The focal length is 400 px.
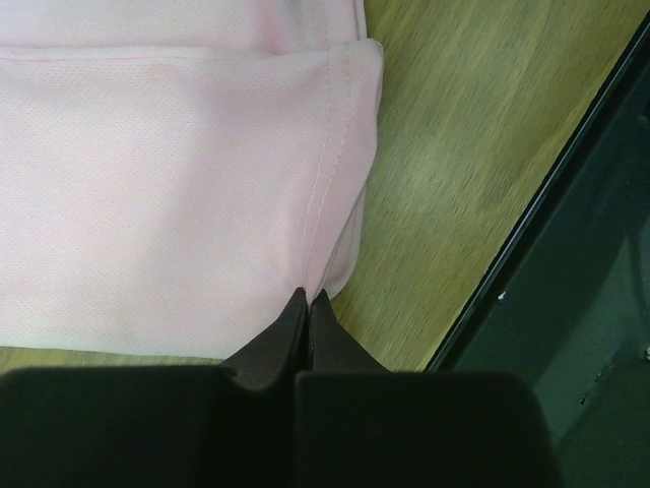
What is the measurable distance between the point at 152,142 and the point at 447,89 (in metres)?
0.118

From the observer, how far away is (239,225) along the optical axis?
15.4 centimetres

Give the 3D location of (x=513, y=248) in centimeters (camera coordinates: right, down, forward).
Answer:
(8.1, 0.0, 17.2)

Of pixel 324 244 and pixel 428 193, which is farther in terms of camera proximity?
pixel 428 193

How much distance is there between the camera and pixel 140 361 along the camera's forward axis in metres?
0.166

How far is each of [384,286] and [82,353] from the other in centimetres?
13.1

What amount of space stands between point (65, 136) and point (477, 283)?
17.5 cm

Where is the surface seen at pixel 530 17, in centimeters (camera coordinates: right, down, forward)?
(8.2, -9.3, 15.9)

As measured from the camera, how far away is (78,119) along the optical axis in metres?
0.146

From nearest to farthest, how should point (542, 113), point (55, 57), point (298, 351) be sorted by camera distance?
point (298, 351)
point (55, 57)
point (542, 113)

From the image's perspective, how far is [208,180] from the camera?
150 mm

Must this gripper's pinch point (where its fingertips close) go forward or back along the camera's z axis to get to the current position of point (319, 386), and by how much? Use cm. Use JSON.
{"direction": "back", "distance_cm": 11.6}

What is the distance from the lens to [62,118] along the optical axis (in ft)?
0.480

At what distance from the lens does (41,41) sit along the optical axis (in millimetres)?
146

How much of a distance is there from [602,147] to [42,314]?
24.2cm

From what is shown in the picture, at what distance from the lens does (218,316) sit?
0.160 m

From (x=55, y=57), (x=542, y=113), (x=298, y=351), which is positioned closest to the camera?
(x=298, y=351)

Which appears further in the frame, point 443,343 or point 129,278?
point 443,343

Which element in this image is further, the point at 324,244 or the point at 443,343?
the point at 443,343

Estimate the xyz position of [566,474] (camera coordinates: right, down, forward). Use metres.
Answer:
(0.113, 0.107, 0.187)

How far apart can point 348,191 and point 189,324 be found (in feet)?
0.272

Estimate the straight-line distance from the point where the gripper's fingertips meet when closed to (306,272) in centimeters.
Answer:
1.0

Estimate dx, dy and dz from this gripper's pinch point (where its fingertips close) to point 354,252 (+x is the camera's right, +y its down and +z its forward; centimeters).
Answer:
(1.7, -1.7, 0.8)

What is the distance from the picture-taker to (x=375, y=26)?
6.15 inches

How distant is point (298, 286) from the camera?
15.2cm

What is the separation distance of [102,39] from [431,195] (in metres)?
0.140

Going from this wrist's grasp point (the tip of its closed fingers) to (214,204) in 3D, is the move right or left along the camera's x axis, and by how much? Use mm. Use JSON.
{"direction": "left", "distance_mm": 37}
